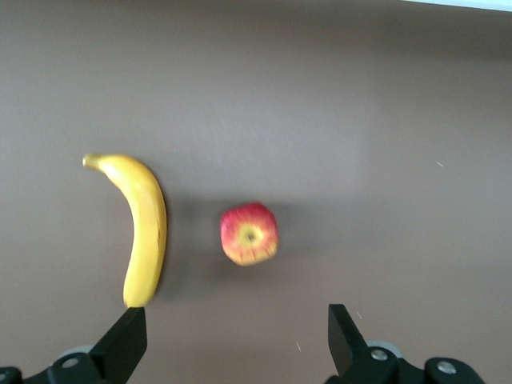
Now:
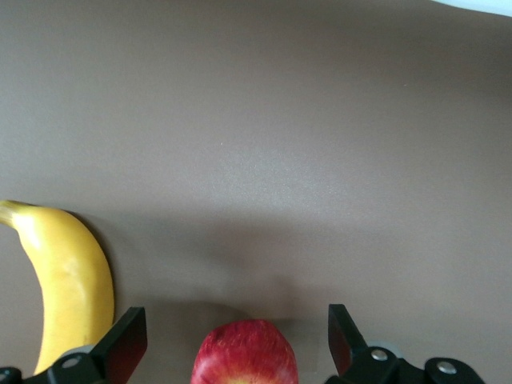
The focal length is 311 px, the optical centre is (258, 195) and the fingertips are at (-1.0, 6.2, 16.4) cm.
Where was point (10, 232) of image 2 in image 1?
[95, 173]
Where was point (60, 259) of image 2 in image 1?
[134, 181]
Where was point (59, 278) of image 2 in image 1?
[136, 191]
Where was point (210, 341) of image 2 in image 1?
[228, 212]
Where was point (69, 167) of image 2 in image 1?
[123, 129]
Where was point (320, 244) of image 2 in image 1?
[283, 157]
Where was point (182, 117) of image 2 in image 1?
[188, 89]
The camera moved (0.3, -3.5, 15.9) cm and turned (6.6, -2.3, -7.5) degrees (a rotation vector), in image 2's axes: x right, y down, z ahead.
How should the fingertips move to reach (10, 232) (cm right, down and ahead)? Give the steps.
Match in image 1: (95, 173)
Lens distortion: small
With the camera's turn undone = (95, 173) rotated by (-6.6, 2.3, 7.5) degrees = (113, 189)
Parallax in x = 113 - 10 = 103 px
Pixels from centre = 113 - 258 = -145 px
Depth = (focal length × move right - pixels from centre × move ahead) / parallax = (311 × 0.3 - (-145) × 15.9) / 103 = (93.3 - (-2305.5)) / 103 = 2398.8 / 103 = 23.3 cm
Right of the camera ≈ -18.8 cm
Down from the camera ≈ 2.8 cm
From the fingertips = (right, down, depth) - fingertips = (-18.8, 2.8, 23.3) - (-1.0, 6.2, 16.4) = (-17.8, -3.4, 6.9) cm
Is that point where the fingertips would close? no
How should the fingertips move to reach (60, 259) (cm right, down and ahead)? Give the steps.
Match in image 1: (134, 181)
Lens distortion: small
With the camera's turn undone = (134, 181) rotated by (-6.6, 2.3, 7.5) degrees = (149, 202)
Parallax in x = 149 - 60 = 89 px
Pixels from centre = 149 - 258 = -109 px
Depth = (focal length × move right - pixels from centre × move ahead) / parallax = (311 × 0.3 - (-109) × 15.9) / 89 = (93.3 - (-1733.1)) / 89 = 1826.4 / 89 = 20.5 cm
Right of the camera ≈ -13.2 cm
Down from the camera ≈ 4.3 cm
From the fingertips = (right, down, depth) - fingertips = (-13.2, 4.3, 20.5) - (-1.0, 6.2, 16.4) = (-12.2, -1.9, 4.1) cm
Is that point where the fingertips would close? no
